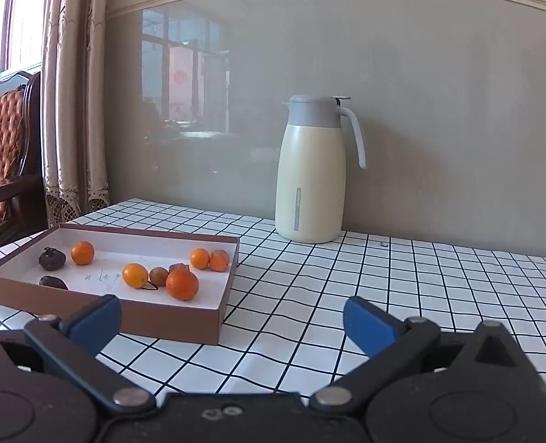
The spot at (x=188, y=118) — depth? 803 mm
the camera and the spot at (x=201, y=92) less than 1400 mm apart? Write 1 for yes and 0 for no. 1
At what distance from the camera does the spot at (x=487, y=159) appear? 608 mm
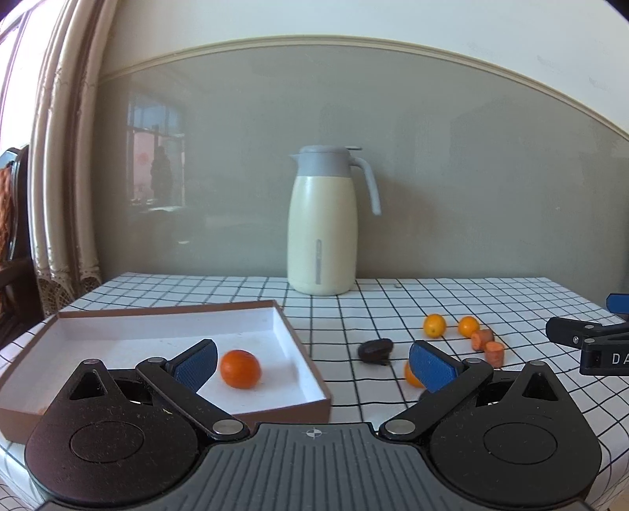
The spot at (x=520, y=261) — depth? 656 mm
the camera and the spot at (x=435, y=116) less than 1000 mm apart? Write 1 for yes and 0 for no. 1
At what distance from the camera does the spot at (x=115, y=148) appear? 583 mm
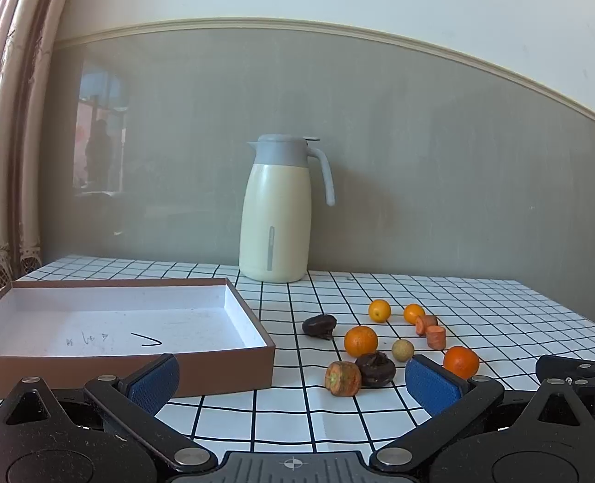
The spot at (x=520, y=225) — depth? 793 mm
the camera and the spot at (x=222, y=482) less than 70 mm apart? Write 1 for yes and 0 for no. 1
At what distance from the camera does the spot at (x=24, y=165) appear? 592 mm
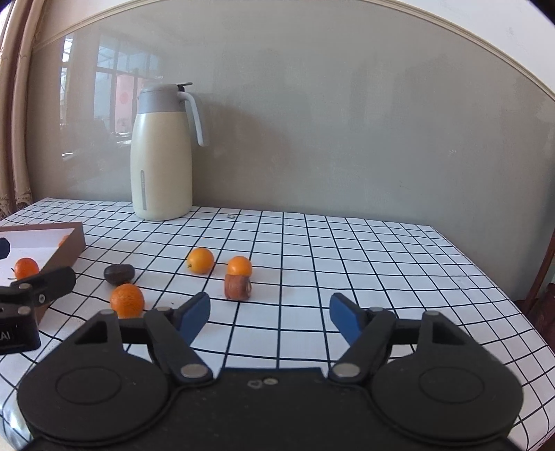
The spot at (x=167, y=194) — depth? 468 mm
the camera and the spot at (x=424, y=153) less than 960 mm apart? Write 1 for yes and 0 for no. 1
At what distance from the camera does the spot at (x=412, y=239) appear? 491 mm
